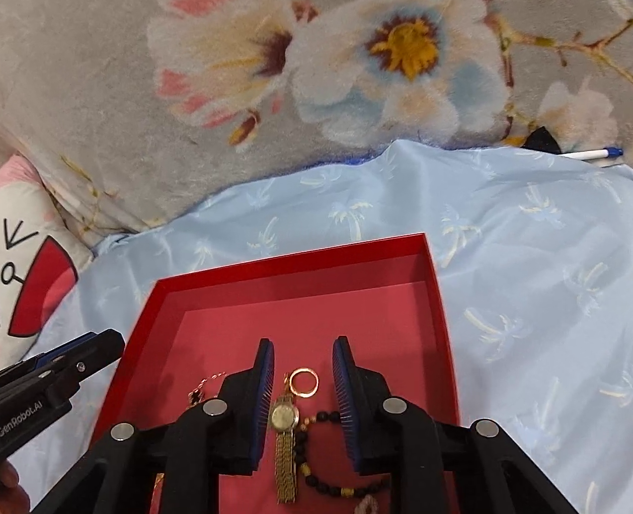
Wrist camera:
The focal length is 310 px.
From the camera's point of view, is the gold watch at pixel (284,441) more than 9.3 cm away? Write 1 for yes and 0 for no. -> 1
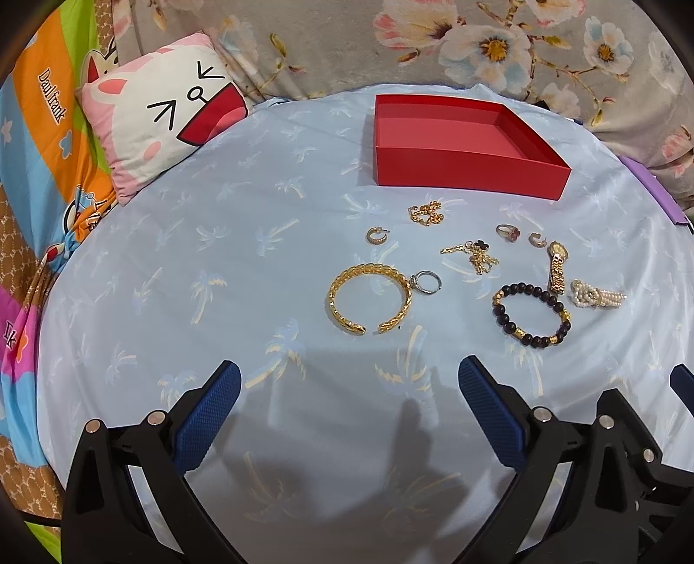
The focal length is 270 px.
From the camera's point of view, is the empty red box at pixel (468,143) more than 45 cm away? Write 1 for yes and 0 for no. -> 0
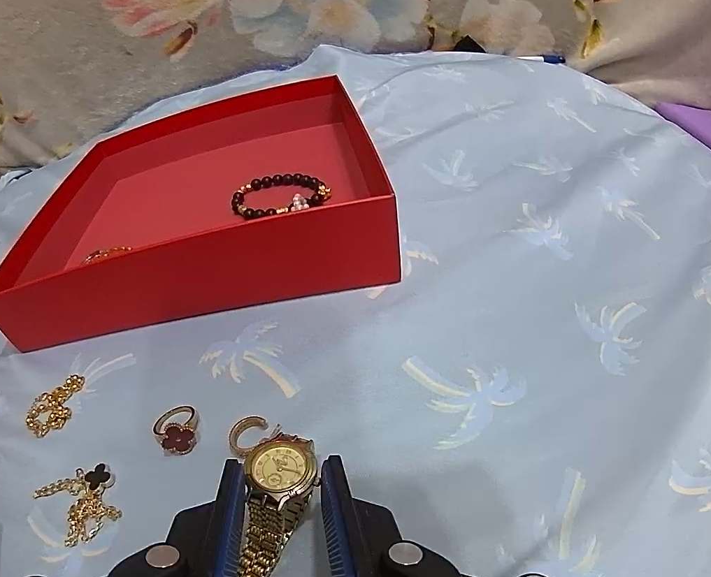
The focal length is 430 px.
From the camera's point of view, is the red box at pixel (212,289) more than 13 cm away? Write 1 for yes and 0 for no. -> 1
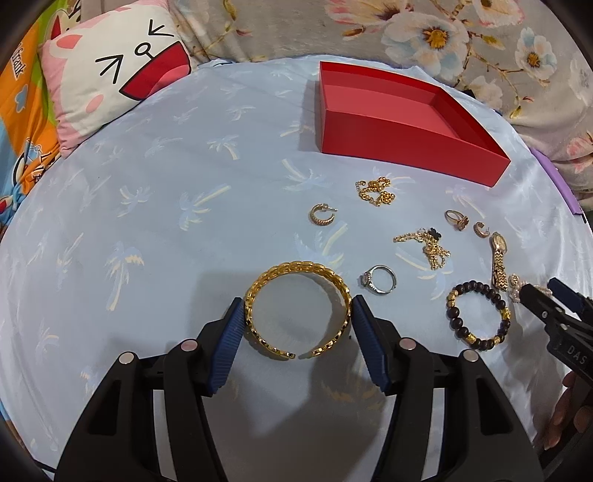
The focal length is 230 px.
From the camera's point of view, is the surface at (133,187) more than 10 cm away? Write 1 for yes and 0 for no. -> 1
